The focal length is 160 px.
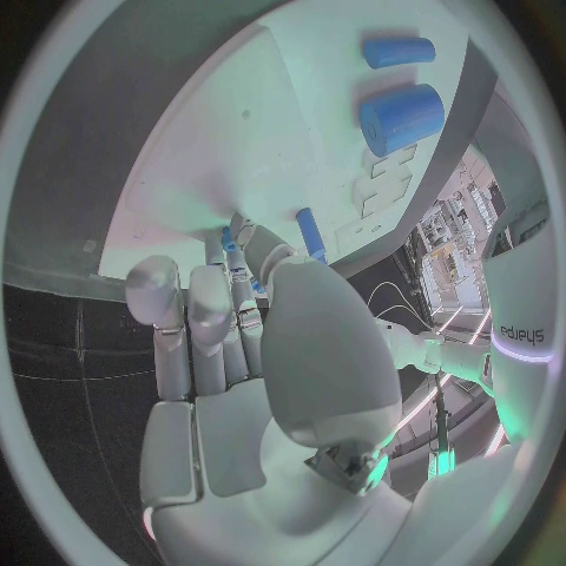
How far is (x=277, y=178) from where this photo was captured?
0.352 feet

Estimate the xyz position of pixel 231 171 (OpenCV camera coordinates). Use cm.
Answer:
(-2.8, -5.6, 8.8)

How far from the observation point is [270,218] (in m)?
0.144

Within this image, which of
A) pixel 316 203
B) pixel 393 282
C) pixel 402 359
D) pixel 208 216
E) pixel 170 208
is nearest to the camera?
pixel 170 208

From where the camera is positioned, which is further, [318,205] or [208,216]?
[318,205]

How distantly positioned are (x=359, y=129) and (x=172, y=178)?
134 mm

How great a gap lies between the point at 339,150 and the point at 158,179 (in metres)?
0.130

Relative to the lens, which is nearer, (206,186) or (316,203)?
(206,186)

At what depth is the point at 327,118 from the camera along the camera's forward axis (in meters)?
0.082

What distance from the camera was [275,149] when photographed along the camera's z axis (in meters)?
0.085

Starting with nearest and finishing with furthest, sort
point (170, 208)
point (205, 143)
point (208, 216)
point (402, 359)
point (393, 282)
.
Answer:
point (205, 143), point (170, 208), point (208, 216), point (402, 359), point (393, 282)

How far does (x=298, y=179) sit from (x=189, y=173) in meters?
0.080

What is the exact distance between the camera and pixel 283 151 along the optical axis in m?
0.089

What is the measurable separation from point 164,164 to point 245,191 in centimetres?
5.7

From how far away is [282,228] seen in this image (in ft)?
0.542

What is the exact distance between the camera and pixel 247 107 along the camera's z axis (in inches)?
2.30

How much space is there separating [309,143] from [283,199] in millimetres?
47

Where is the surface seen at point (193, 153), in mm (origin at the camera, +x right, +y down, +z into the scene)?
(-45, -55, 68)

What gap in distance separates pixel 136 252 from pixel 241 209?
11.4 centimetres

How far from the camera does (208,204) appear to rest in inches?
4.02

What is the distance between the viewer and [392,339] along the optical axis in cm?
34.6

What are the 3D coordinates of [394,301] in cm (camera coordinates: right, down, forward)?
(59.6, 7.6, 67.8)

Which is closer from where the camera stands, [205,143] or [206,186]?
[205,143]
